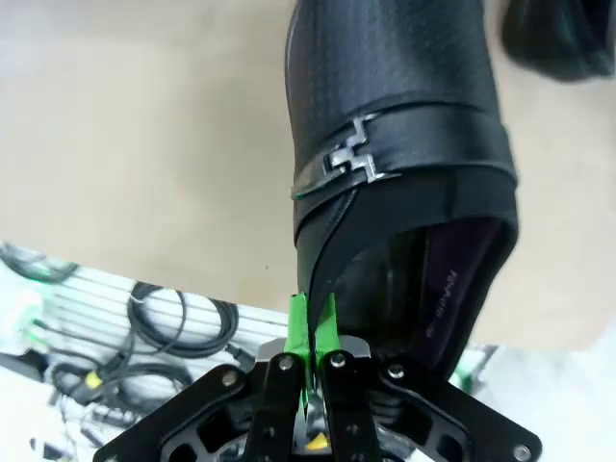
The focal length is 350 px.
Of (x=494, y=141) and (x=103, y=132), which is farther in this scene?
(x=103, y=132)

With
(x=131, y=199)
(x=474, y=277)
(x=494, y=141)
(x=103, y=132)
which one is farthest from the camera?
(x=131, y=199)

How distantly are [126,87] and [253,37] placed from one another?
0.109m

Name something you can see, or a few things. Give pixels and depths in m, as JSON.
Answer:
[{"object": "held shoe", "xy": [395, 126], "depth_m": 0.087}]

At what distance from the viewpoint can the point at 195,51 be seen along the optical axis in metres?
0.227

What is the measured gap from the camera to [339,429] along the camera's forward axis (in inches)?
3.07

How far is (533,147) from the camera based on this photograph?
27.9cm

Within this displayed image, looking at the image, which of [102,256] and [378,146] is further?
[102,256]

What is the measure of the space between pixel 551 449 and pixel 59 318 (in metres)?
1.915

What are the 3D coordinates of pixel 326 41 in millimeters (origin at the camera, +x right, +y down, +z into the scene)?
(5, -59, 92)

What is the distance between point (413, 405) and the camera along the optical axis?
0.087 m

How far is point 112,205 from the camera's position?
0.282 metres

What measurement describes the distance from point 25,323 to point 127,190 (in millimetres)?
427

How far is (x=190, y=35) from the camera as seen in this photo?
0.724 feet

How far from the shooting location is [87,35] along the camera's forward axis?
20.7 cm

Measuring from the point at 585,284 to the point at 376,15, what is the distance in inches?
19.07

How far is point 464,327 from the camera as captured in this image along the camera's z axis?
115 mm

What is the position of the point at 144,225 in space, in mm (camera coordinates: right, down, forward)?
(-150, -13, 295)
